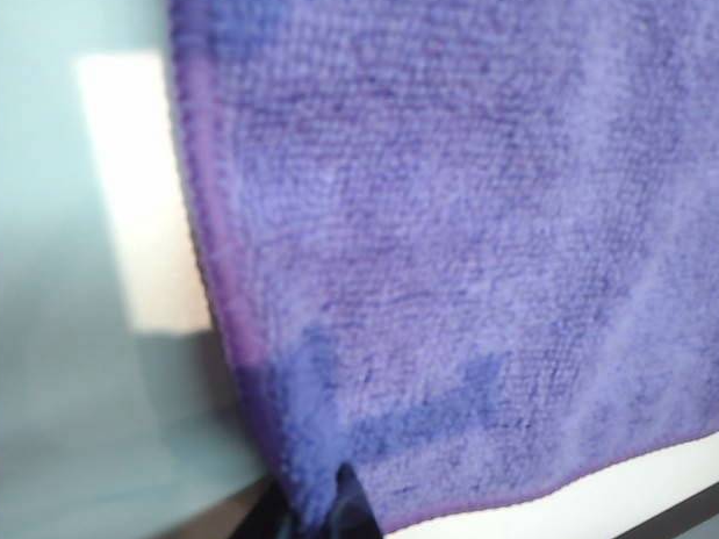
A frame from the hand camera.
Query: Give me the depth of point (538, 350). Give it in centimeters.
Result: Around 11.3 centimeters.
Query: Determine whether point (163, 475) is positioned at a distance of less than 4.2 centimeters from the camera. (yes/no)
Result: no
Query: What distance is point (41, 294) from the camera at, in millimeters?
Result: 76 millimeters.
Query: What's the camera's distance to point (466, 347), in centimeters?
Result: Roughly 10.6 centimeters.
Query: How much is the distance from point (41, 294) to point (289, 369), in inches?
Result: That's roughly 1.5 inches.
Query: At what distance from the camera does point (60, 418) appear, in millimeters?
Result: Roughly 84 millimeters.
